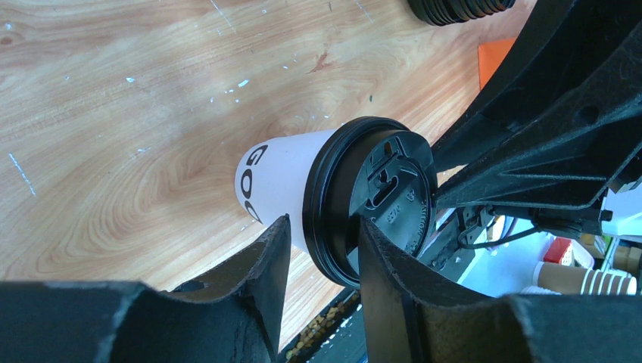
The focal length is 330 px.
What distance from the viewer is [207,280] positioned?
0.256ft

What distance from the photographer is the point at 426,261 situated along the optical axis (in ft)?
1.379

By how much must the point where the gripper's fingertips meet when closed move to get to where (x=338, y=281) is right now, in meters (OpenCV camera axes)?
(0.007, 0.027, 0.001)

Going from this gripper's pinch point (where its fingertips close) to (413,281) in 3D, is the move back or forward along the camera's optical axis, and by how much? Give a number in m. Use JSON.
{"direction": "back", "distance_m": 0.070}

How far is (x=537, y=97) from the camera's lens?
16.7cm

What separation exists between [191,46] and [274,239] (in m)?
0.155

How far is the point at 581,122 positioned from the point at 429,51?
267 millimetres

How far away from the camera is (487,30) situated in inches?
17.74

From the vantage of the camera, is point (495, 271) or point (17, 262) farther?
point (495, 271)

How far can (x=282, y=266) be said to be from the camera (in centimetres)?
10.6

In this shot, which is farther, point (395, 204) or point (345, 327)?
point (345, 327)

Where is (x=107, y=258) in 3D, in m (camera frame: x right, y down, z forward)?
(-0.127, 0.043, 0.187)

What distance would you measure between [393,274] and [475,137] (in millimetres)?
129

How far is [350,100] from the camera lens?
29.8 centimetres

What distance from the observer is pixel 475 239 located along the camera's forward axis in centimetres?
48.3

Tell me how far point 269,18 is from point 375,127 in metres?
0.138

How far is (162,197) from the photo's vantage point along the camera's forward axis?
0.203 meters

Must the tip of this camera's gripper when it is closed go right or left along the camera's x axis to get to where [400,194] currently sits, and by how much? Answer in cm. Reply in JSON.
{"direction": "right", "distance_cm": 3.8}

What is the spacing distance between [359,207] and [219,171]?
0.122 meters

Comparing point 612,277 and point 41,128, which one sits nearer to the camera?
point 41,128

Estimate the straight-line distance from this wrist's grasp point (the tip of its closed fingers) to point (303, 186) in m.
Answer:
0.020

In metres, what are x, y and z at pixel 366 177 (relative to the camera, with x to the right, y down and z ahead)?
(0.017, -0.003, 0.143)

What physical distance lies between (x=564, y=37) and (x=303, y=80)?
0.561 feet

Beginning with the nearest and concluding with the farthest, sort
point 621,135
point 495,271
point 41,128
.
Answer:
point 621,135 < point 41,128 < point 495,271

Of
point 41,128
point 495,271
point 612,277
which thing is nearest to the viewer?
point 41,128

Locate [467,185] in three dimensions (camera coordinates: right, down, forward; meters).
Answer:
(0.072, 0.001, 0.167)

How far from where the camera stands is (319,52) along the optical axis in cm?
26.7
